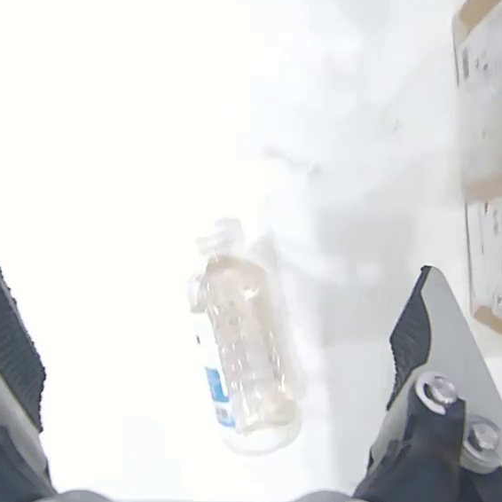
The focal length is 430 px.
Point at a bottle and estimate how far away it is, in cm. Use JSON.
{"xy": [231, 302], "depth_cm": 36.8}
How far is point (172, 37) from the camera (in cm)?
35.4
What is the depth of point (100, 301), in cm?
38.9
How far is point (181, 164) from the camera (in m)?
0.36
